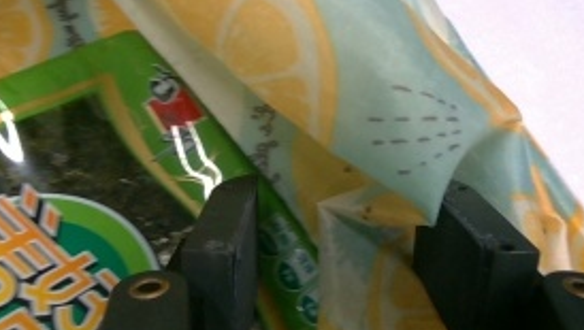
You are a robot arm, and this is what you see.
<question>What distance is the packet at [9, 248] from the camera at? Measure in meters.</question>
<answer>The camera is 0.100 meters from the packet at [9, 248].</answer>
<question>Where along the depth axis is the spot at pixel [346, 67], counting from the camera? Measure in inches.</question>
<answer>It's about 2.7 inches away.</answer>
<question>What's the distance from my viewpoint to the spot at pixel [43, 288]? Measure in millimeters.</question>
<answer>It's about 99 millimeters away.</answer>
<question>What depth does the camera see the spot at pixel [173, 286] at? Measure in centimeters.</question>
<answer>Maybe 6.3 centimeters.</answer>
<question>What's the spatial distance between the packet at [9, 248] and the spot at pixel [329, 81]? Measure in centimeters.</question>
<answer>Straight line: 7.9 centimeters.</answer>
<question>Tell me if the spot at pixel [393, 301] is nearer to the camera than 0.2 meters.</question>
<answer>yes</answer>
